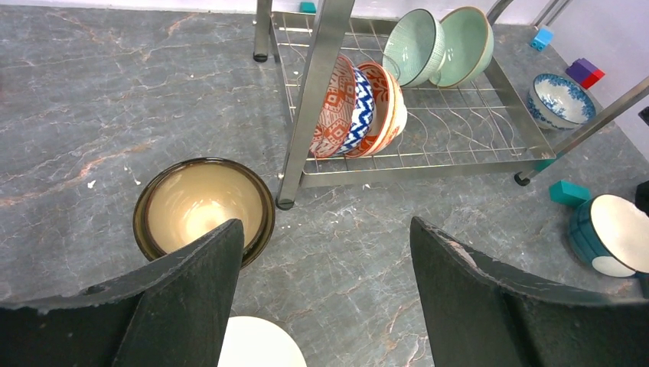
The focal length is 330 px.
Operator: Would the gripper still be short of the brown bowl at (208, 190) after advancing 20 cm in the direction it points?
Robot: no
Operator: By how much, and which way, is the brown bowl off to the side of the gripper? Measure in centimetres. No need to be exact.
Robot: 12 cm to the left
